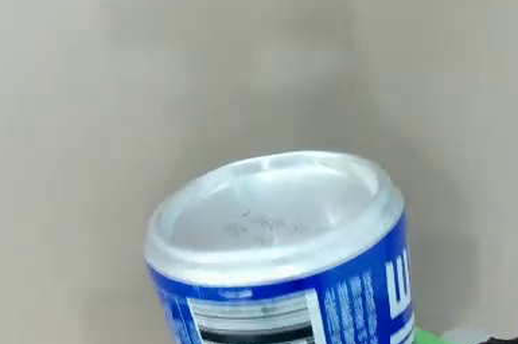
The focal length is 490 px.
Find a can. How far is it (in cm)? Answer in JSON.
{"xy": [279, 260], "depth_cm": 8.8}
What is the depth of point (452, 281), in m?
0.17
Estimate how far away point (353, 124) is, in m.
0.16
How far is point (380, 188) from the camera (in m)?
0.10
